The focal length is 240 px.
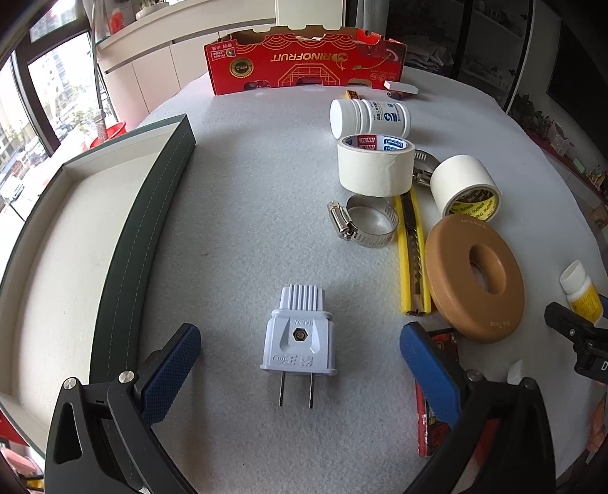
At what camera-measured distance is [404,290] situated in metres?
0.114

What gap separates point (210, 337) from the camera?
0.351 ft

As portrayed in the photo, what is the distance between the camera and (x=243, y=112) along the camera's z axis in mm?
241

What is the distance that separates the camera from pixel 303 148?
192mm

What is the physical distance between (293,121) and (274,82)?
0.128 metres

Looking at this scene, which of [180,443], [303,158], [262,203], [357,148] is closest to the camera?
[180,443]

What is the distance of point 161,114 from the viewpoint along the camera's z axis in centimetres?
26.9

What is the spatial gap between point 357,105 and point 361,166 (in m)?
0.083

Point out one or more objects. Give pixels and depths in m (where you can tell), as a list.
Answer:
- red carton [305, 60]: 0.257 m
- dark green tray [124, 273]: 0.098 m
- red packet [437, 434]: 0.070 m
- white bottle [369, 118]: 0.175 m
- hose clamp [363, 224]
- tan ring [475, 280]

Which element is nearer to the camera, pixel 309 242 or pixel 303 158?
pixel 309 242

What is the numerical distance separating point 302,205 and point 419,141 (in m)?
0.157

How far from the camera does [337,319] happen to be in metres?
0.114

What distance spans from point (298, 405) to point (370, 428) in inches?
1.43

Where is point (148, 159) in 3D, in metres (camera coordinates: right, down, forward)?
(-0.156, -0.091, 0.189)

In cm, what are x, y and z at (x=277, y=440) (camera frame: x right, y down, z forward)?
(-1.2, 8.7, 8.0)

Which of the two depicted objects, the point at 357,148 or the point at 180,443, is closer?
the point at 180,443

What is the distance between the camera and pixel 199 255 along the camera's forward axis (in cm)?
13.4

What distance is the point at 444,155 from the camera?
19.8 cm
